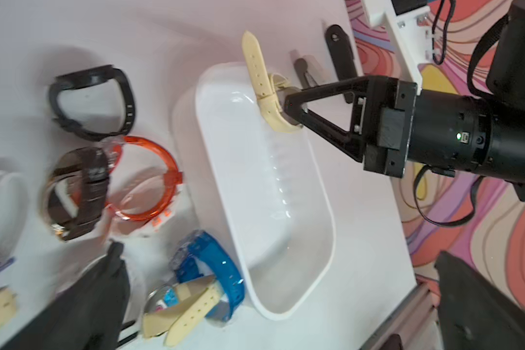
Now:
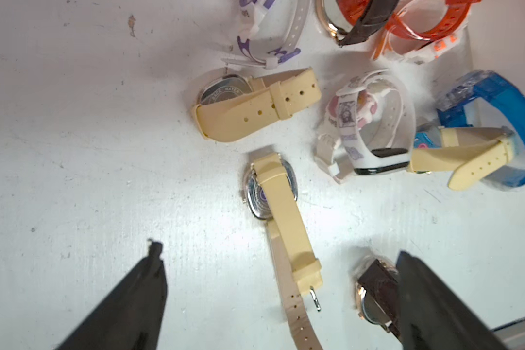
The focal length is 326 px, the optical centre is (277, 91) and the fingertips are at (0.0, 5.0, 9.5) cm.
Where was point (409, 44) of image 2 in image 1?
[131, 225]
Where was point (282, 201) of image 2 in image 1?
out of view
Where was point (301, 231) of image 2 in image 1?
out of view
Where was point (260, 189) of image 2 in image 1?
out of view
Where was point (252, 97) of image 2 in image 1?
out of view
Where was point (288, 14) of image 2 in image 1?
[7, 224]
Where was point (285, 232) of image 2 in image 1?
out of view
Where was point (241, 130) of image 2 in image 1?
out of view
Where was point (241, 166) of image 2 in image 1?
out of view
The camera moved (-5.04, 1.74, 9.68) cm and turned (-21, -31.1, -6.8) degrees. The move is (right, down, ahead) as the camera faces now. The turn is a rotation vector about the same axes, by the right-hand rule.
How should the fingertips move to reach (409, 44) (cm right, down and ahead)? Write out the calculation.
Match in image 1: (131, 225)
Lens distortion: small
Without the rotation = (131, 225) rotated by (21, 31.1, 6.8) degrees = (316, 86)
Shift in x = 316 - 409 = -93 px
Pixels from centre = 316 - 277 = 39 px
Depth = (focal length · move right - pixels from centre · move ahead) / shift = (326 · (-5.04) - 39 · 9.68) / (-93) = (-1643.04 - 377.52) / (-93) = -2020.56 / (-93) = 21.7 cm
Right of the camera ≈ 8.8 cm
Down from the camera ≈ -2.9 cm
Offset = (right, down, depth) - fingertips = (8.8, -2.9, 21.7) - (0.0, 5.0, 9.5) = (8.8, -7.9, 12.2) cm
Between the fingers? no
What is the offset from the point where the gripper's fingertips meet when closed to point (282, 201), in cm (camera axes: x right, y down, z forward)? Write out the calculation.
Match in image 1: out of view, so can't triangulate
Depth ≈ 18.9 cm
Right of the camera ≈ 0.3 cm
Down from the camera ≈ 6.0 cm
Offset = (right, down, depth) - fingertips = (0.3, 6.0, 18.9) - (0.0, 5.0, 9.5) = (0.3, 1.0, 9.4) cm
Between the fingers? no
